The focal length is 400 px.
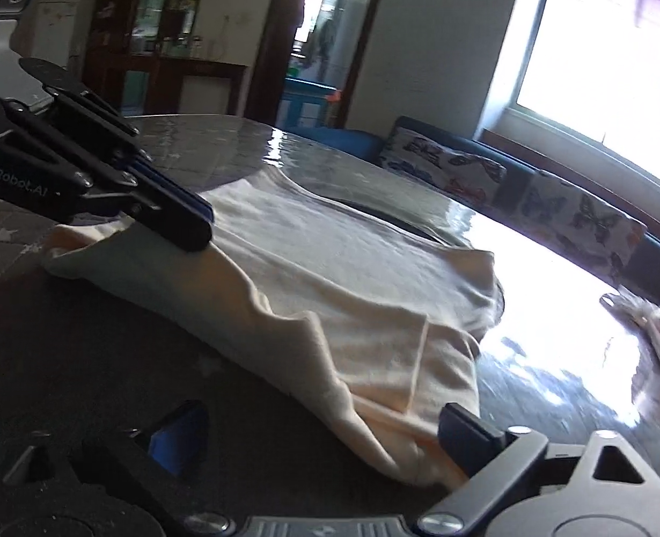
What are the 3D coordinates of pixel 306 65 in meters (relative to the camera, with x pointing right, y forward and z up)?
(-0.241, 3.893, 2.197)

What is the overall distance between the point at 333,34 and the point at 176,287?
461.2 centimetres

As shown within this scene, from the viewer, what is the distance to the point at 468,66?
187.5 centimetres

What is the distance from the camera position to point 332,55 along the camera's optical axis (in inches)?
159.68

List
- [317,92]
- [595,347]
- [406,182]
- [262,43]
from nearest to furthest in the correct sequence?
[595,347]
[406,182]
[262,43]
[317,92]

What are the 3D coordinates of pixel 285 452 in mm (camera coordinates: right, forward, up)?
(-19, 151, -76)

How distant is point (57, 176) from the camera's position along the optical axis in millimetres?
112

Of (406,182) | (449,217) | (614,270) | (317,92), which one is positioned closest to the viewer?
(449,217)

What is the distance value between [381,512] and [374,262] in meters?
0.23

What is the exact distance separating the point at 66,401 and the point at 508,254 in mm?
499

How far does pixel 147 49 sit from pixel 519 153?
170.64 inches

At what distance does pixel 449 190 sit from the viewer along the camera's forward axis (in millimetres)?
1815

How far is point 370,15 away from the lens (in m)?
2.06

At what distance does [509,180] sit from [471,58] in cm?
72.5

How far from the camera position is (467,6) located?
1747 millimetres

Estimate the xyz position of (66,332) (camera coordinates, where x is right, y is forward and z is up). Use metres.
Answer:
(-0.136, 0.172, -0.030)

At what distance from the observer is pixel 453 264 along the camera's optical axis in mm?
388

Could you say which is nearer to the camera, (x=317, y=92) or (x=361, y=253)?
(x=361, y=253)

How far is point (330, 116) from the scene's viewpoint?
391.2 centimetres

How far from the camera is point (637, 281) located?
147.4 centimetres

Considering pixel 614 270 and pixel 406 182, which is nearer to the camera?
pixel 406 182

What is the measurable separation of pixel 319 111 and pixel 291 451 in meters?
3.95

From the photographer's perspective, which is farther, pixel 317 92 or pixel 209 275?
pixel 317 92
